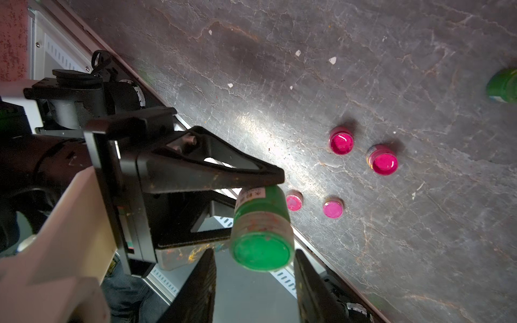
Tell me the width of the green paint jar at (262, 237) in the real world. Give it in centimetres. 3.1
